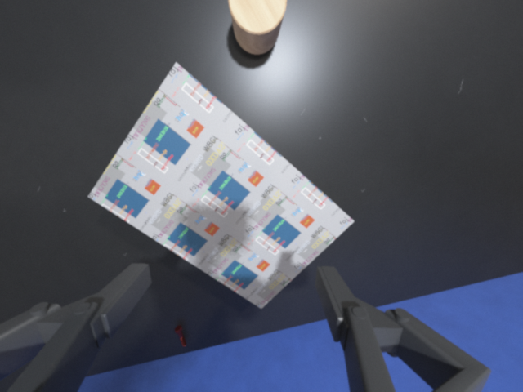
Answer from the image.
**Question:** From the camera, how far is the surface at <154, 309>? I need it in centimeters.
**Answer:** 23.9 cm

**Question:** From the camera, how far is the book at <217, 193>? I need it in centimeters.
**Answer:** 16.4 cm

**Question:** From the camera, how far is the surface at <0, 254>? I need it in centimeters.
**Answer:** 21.0 cm

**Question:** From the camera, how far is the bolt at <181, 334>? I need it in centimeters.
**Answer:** 24.5 cm

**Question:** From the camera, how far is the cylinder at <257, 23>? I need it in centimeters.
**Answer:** 12.7 cm

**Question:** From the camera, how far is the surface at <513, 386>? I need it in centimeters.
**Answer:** 38.4 cm

